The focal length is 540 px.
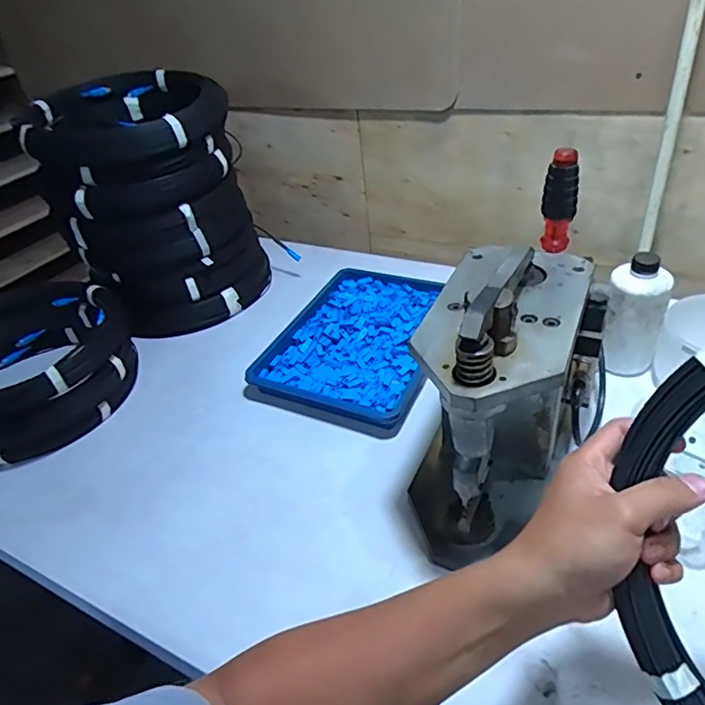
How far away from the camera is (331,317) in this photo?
0.86 meters

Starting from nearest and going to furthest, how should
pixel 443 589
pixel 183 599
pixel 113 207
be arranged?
pixel 443 589
pixel 183 599
pixel 113 207

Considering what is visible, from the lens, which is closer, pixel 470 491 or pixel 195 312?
pixel 470 491

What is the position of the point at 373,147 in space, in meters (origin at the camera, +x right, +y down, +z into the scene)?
(0.040, -0.390, 1.021)

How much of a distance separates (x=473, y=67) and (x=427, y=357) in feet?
2.16

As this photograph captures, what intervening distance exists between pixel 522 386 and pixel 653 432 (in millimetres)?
116

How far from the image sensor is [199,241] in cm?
83.7

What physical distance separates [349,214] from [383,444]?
0.63 metres

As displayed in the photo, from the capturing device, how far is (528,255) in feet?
1.70

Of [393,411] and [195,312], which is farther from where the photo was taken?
[195,312]

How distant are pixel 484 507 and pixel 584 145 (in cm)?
63.9

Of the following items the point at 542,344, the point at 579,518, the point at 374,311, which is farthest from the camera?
the point at 374,311

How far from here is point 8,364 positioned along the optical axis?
0.86 meters

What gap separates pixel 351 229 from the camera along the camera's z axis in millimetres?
1184

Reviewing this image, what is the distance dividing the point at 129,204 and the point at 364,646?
64.7 cm

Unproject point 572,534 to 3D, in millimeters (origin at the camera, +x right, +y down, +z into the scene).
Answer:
(127, 105, 311)

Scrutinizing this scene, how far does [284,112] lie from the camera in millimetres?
1075

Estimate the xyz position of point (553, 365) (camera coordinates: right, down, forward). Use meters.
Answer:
(0.165, 0.011, 0.438)

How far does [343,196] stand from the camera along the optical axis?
113.6 cm

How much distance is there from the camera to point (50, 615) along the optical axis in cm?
124.4

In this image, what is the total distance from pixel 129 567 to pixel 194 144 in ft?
1.81

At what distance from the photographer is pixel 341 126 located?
3.447 feet

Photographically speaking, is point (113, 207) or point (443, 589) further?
point (113, 207)
